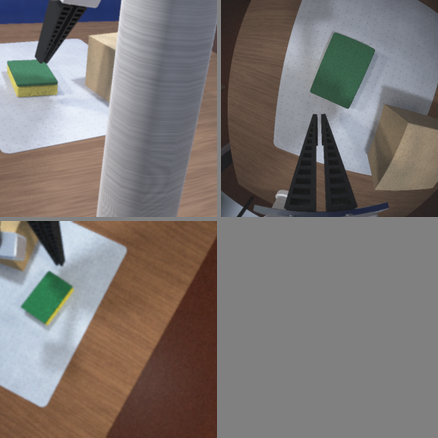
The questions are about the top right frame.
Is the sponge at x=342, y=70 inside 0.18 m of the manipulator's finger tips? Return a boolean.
true
